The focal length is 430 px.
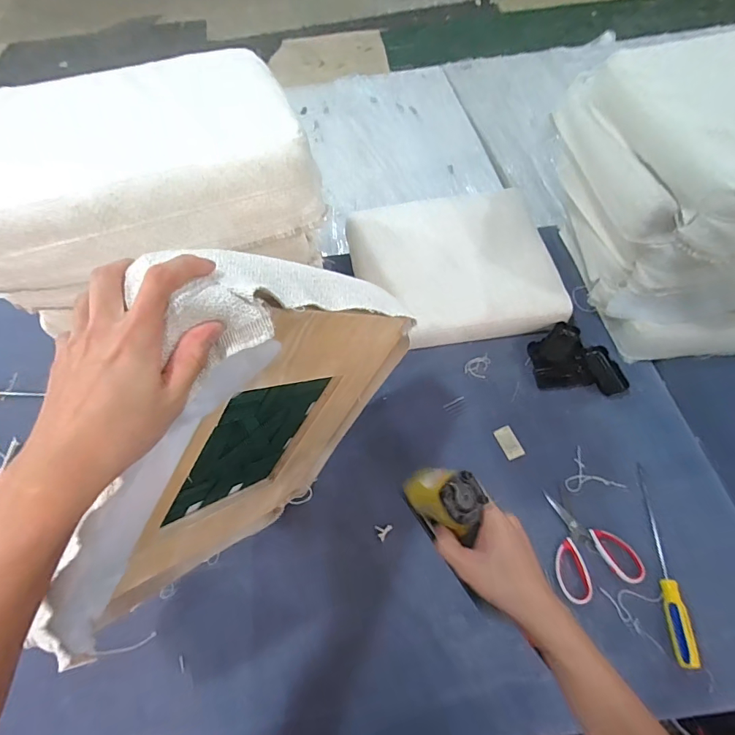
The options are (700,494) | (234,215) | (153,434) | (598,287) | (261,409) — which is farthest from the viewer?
(598,287)

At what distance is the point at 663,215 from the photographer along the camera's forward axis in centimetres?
72.7

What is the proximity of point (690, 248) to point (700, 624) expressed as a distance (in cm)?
57.6

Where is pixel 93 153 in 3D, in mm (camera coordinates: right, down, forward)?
(-361, -283, 572)

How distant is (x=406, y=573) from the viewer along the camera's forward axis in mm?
717

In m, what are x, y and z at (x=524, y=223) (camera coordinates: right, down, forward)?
(0.391, -0.358, 1.076)

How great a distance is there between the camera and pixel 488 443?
2.759 ft

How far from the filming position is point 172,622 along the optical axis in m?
0.697

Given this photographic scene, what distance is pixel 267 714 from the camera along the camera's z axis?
0.632 meters

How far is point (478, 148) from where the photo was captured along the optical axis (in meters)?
1.609

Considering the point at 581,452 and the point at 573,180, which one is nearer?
the point at 581,452

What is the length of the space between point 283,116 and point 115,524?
526 millimetres

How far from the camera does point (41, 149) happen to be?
59.1 cm

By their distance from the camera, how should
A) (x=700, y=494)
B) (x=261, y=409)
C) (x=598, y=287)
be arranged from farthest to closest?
(x=598, y=287), (x=700, y=494), (x=261, y=409)

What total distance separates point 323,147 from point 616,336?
4.123ft

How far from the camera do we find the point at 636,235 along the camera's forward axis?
2.537 feet

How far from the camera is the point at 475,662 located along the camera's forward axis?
25.47 inches

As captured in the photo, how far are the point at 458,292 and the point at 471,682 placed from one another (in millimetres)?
686

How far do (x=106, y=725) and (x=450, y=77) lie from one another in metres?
2.322

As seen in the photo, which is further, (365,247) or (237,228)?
(365,247)

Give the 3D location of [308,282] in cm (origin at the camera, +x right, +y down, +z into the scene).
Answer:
(-5.9, -8.6, 43.8)

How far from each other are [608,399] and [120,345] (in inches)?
34.41

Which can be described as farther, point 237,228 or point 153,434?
point 237,228
